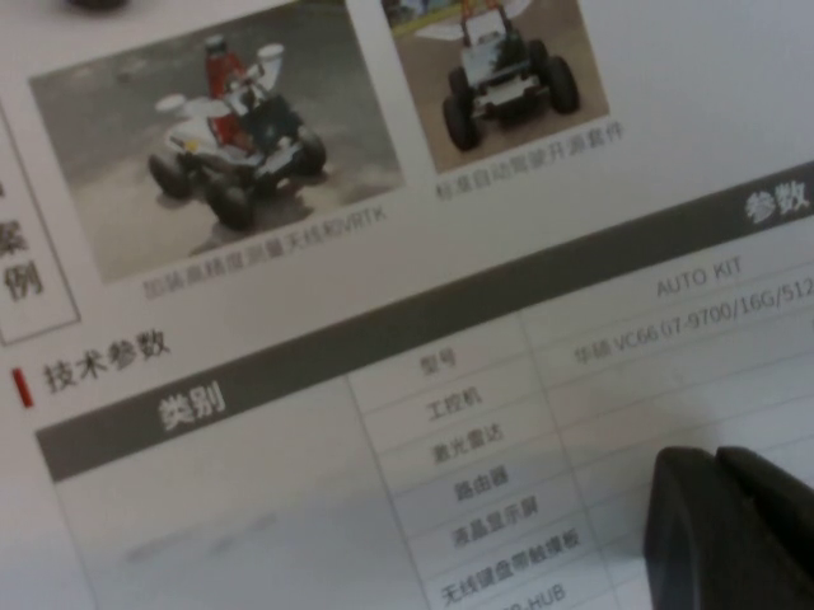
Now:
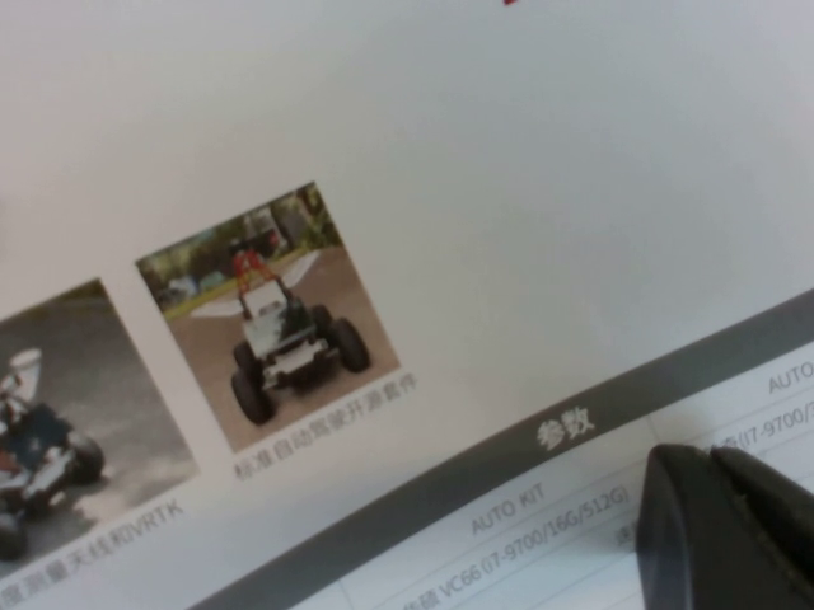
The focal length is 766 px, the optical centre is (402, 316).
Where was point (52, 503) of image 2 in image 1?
[278, 187]
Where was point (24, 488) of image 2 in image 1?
[256, 168]
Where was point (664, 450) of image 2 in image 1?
on the gripper
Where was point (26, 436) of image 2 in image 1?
[263, 122]
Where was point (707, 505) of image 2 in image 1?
on the gripper
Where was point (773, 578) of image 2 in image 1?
on the gripper
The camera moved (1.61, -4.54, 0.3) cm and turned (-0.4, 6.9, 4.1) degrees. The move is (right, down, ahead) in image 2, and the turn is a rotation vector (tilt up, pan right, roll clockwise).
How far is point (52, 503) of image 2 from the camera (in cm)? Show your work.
In image 1: (278, 187)
Lens distortion: small
With the camera's turn undone = (278, 187) rotated by (0.4, -6.9, -4.1) degrees = (171, 191)
Parallax in y = 191 − 503 = -312 px
Pixels from centre = 191 − 316 = -125 px
Depth = (focal length × move down − pixels from centre × move ahead) ÷ parallax = (766 × (-4.54) − (-125) × 0.3) ÷ (-312) = (-3477.64 − (-37.5)) ÷ (-312) = -3440.14 ÷ (-312) = 11.0 cm
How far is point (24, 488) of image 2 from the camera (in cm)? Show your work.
In image 1: (256, 168)
Lens distortion: small
With the camera's turn undone = (256, 168) rotated by (0.4, -6.9, -4.1) degrees = (147, 172)
Parallax in y = 172 − 488 = -316 px
Pixels from centre = 172 − 316 = -144 px
Depth = (focal length × move down − pixels from centre × move ahead) ÷ parallax = (766 × (-4.54) − (-144) × 0.3) ÷ (-316) = (-3477.64 − (-43.2)) ÷ (-316) = -3434.44 ÷ (-316) = 10.9 cm
